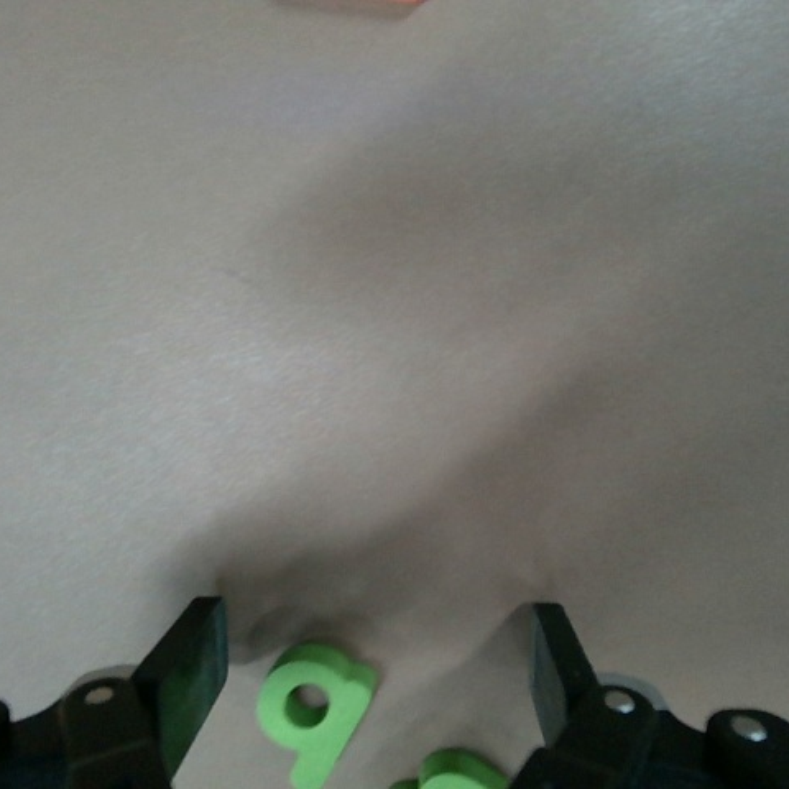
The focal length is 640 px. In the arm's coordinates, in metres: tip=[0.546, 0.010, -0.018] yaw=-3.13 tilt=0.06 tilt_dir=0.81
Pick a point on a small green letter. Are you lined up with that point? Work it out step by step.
Small green letter: at (316, 732)
Spot straight below the gripper: (377, 642)
Error right in the picture ~ -0.014 m
Error up in the picture ~ -0.014 m
Picture right, in the arm's axes = (cos(yaw), sin(yaw)) = (cos(-3.13), sin(-3.13)) = (-1.000, -0.012)
Picture up, in the arm's axes = (-sin(yaw), cos(yaw)) = (0.012, -1.000)
Move = error right * picture right + error up * picture up = -0.014 * (-1.000, -0.012) + (-0.014) * (0.012, -1.000) = (0.014, 0.014) m
Target = tip + move = (0.546, 0.010) + (0.014, 0.014) = (0.560, 0.024) m
Length of the move = sqrt(0.014**2 + 0.014**2) = 0.01980 m
Lined up (within 0.02 m)? 0.01980 < 0.02, so yes
